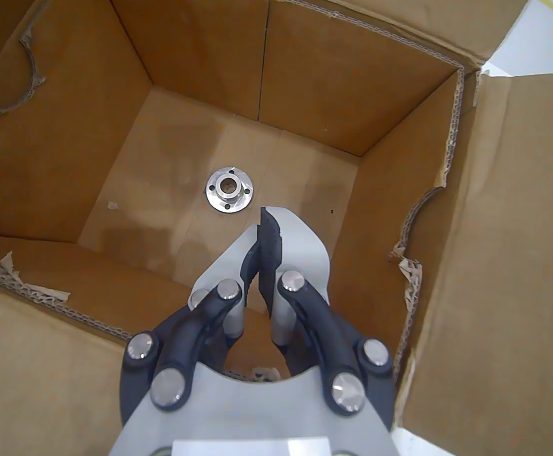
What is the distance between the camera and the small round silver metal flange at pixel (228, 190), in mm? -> 287 millimeters
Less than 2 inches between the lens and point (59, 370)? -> No
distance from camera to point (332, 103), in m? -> 0.23 meters
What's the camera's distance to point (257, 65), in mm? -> 214 millimeters
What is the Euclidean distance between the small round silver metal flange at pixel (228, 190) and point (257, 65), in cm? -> 13 centimeters
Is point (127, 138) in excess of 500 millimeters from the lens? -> No
